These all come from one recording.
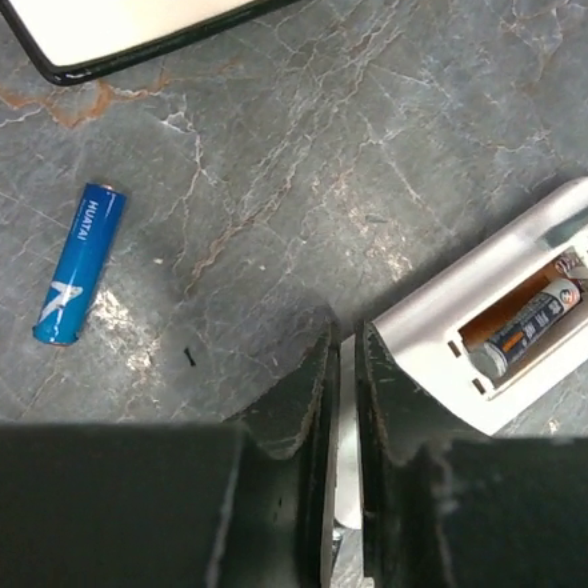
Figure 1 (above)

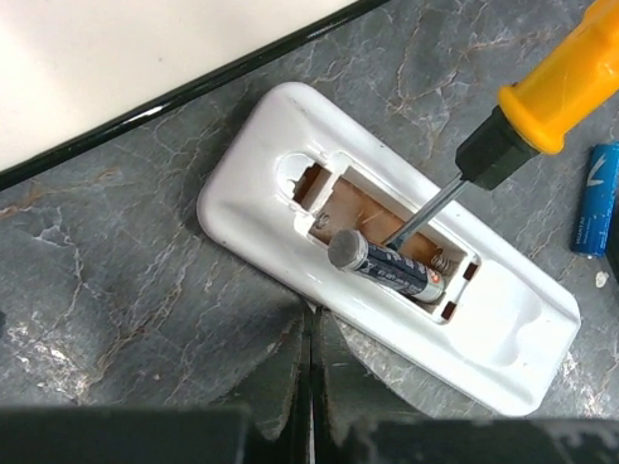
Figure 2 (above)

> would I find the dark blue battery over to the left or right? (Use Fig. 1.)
Left
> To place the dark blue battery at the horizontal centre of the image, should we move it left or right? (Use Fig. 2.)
Left
